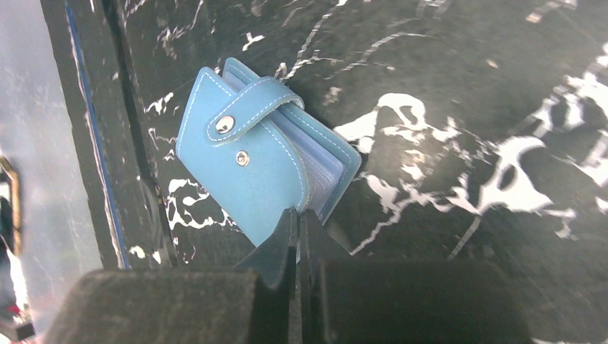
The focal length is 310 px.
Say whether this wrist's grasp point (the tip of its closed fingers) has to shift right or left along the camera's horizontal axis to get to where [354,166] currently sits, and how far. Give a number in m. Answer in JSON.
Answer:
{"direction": "right", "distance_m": 0.026}

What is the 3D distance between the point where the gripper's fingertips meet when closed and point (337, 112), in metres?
0.054

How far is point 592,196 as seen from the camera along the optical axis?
0.103 meters

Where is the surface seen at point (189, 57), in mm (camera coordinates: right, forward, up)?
(-80, 214, 81)

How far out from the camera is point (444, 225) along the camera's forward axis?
132 millimetres

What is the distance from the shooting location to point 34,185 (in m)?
0.462

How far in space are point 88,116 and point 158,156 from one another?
0.419 feet

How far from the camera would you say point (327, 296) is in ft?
0.111

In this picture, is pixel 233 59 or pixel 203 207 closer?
pixel 233 59

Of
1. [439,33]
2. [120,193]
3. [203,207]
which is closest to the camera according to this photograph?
[439,33]

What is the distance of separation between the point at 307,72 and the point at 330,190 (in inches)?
2.48

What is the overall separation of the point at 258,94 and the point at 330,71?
38 mm

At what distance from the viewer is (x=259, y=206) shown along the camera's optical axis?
0.531 ft

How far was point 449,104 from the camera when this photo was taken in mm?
124

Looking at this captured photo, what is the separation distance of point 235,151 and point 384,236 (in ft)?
0.286

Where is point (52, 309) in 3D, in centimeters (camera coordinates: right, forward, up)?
(-40.5, 49.4, -21.7)

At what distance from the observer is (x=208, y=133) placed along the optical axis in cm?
14.5

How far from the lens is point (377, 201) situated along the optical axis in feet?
0.486

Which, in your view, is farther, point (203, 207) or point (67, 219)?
point (67, 219)

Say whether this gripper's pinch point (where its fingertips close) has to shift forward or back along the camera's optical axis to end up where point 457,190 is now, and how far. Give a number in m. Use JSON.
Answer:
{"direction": "back", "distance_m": 0.022}

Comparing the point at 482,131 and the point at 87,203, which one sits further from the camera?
the point at 87,203

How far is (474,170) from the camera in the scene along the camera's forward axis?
0.403ft

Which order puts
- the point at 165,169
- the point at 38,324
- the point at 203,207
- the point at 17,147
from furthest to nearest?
the point at 38,324, the point at 17,147, the point at 165,169, the point at 203,207

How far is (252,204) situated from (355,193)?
0.179 ft

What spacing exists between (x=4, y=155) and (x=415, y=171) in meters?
0.696

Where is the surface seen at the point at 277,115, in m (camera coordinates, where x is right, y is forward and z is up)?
(-0.014, 0.158, 0.030)

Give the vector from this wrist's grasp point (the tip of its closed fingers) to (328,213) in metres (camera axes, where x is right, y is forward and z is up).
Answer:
(0.014, 0.006, 0.000)
